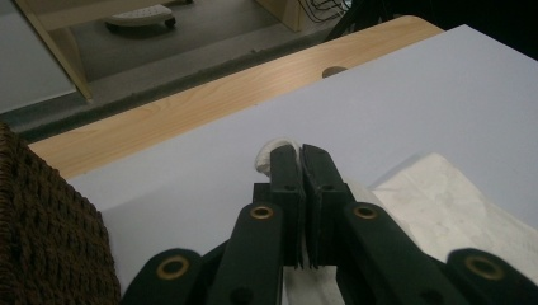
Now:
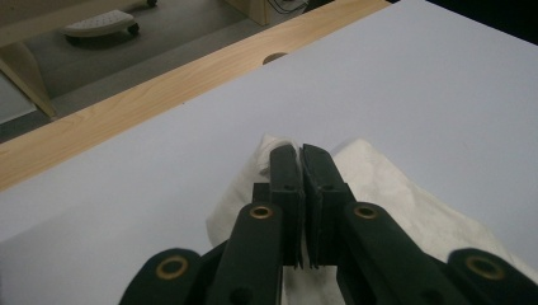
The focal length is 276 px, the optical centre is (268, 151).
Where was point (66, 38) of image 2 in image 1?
[106, 25]
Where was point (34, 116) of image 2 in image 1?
[74, 96]
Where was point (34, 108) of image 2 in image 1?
[74, 89]
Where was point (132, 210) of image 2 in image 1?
[217, 195]
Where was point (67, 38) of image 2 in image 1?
[107, 25]
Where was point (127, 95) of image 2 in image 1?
[198, 91]
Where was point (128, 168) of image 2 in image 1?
[210, 158]
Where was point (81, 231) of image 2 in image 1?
[174, 208]
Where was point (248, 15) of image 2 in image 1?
[281, 20]
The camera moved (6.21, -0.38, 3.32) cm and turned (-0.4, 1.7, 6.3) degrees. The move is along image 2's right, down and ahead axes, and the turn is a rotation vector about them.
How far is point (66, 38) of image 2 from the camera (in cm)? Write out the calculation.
Match in image 1: (106, 25)
Lens distortion: small
Corrected for the turn = (106, 25) rotated by (0.4, -1.7, -6.3) degrees = (81, 40)
Parallax in x = 81 - 66 = 15 px
Pixels from centre = 81 - 268 = -187 px
Depth = (focal length · move right - pixels from centre · move ahead) / parallax = (276 · 6.21 - (-187) · 3.32) / 15 = (1713.96 - (-620.84)) / 15 = 2334.8 / 15 = 155.7 cm
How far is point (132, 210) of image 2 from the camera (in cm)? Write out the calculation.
Match in image 1: (217, 195)
Lens distortion: small
Corrected for the turn = (217, 195) rotated by (0.4, -1.7, -6.3) degrees = (214, 199)
Parallax in x = 214 - 132 = 82 px
Pixels from centre = 214 - 268 = -54 px
Depth = (focal length · move right - pixels from centre · move ahead) / parallax = (276 · 6.21 - (-54) · 3.32) / 82 = (1713.96 - (-179.28)) / 82 = 1893.24 / 82 = 23.1 cm
